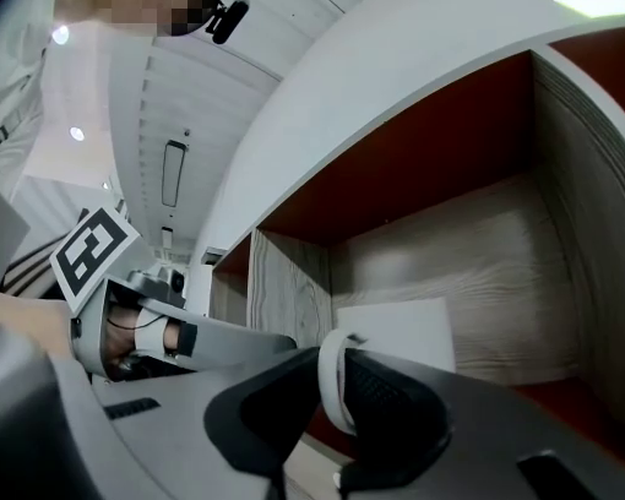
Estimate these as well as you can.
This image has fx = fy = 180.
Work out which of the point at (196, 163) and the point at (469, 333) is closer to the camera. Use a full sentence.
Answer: Of the two, the point at (196, 163) and the point at (469, 333), the one nearest the camera is the point at (469, 333).
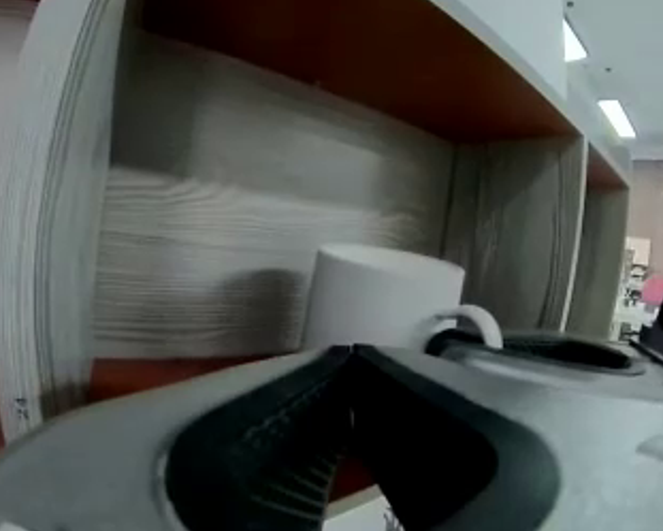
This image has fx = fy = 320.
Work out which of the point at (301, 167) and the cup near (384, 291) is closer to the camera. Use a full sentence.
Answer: Of the two, the point at (301, 167) and the cup near (384, 291), the one nearest the camera is the cup near (384, 291).
